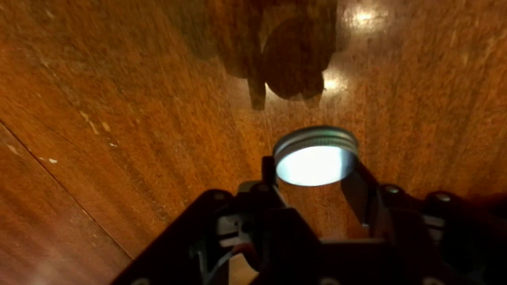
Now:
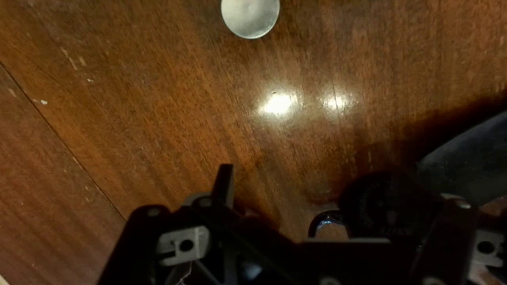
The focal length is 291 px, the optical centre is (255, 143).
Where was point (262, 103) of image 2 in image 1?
hidden
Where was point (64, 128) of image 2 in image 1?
[75, 185]
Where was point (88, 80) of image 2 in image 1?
[111, 144]
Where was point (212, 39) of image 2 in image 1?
[267, 118]
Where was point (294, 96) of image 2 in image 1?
hidden
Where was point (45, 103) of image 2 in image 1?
[54, 161]
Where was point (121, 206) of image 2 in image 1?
[131, 251]
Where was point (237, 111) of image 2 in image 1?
hidden
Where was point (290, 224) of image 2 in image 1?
hidden
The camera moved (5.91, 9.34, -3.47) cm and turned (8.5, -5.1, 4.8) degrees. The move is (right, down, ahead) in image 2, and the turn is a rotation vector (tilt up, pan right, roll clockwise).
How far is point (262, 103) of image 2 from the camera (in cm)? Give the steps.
Match in image 1: hidden, so can't triangulate
Depth by eye ≈ 25.9 cm
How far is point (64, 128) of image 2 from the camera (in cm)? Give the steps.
Match in image 1: (75, 185)
Lens distortion: small
With the camera's turn undone = (75, 185) rotated by (-8.5, 5.1, -4.8) degrees = (109, 241)
Parallax in y = 241 − 128 = 113 px
Pixels from centre = 241 − 143 = 98 px
Depth = (focal length × move down − pixels from centre × move ahead) / parallax = (291 × 9.34 − 98 × (-3.47)) / 113 = (2717.94 − (-340.06)) / 113 = 3058 / 113 = 27.1 cm
